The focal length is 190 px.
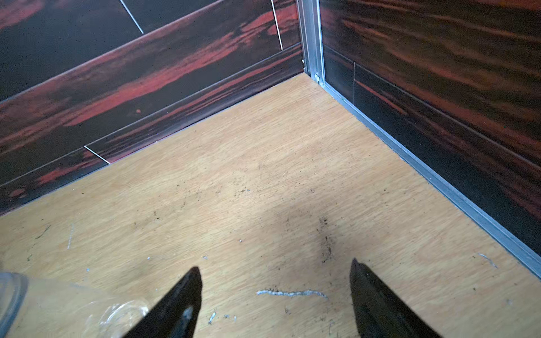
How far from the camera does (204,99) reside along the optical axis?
42.4 centimetres

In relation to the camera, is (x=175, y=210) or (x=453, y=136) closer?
(x=453, y=136)

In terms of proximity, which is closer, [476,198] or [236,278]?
[236,278]

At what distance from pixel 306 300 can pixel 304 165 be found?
147 millimetres

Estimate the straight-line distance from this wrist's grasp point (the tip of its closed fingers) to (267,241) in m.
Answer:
0.116

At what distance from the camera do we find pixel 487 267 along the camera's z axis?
5.88 inches

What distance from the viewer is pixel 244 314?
0.565 feet

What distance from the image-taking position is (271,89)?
40.6cm

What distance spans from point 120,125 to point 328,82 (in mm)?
466

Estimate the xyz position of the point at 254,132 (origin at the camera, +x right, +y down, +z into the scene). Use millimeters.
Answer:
(-34, -58, 337)

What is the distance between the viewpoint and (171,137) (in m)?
0.402

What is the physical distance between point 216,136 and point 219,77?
137mm

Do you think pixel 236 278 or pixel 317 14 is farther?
pixel 317 14

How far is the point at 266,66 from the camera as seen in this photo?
427 mm

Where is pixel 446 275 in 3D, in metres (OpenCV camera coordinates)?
(0.140, 0.081, 0.153)

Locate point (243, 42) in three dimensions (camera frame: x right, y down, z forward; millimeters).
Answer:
(-61, -237, 384)

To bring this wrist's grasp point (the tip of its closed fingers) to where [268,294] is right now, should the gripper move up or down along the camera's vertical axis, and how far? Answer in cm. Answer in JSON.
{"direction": "down", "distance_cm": 6.0}

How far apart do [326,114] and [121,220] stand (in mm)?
359

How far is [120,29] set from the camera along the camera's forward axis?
0.310 meters

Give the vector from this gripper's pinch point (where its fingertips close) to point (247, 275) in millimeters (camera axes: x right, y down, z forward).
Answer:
(-27, 52, 96)

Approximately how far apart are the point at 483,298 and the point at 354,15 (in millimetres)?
334

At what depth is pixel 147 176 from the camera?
340 mm

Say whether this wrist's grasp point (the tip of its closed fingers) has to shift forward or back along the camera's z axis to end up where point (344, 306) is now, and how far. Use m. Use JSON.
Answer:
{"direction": "forward", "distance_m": 0.062}

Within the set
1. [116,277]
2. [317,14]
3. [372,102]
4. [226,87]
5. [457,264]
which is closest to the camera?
[457,264]

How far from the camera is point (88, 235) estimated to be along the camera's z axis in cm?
29.0

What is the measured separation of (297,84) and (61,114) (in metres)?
0.452

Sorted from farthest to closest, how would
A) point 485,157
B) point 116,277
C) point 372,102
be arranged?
point 372,102 > point 116,277 > point 485,157
